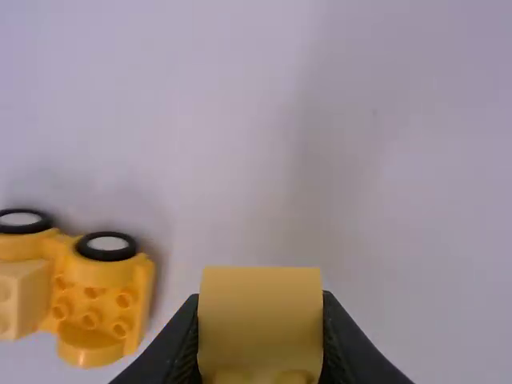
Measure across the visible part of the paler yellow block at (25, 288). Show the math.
True size: about 3.5 cm
Endpoints: (25, 260), (25, 336)
Size in pixels = 336 - 260 = 76 px
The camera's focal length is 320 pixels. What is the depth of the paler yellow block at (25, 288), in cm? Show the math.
Depth = focal length * true size / size in pixels = 320 * 3.5 / 76 = 14.7 cm
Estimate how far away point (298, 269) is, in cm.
8.8
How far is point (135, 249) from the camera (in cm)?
15.6
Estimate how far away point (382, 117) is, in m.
0.14
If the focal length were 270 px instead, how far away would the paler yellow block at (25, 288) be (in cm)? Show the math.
Depth = focal length * true size / size in pixels = 270 * 3.5 / 76 = 12.4 cm
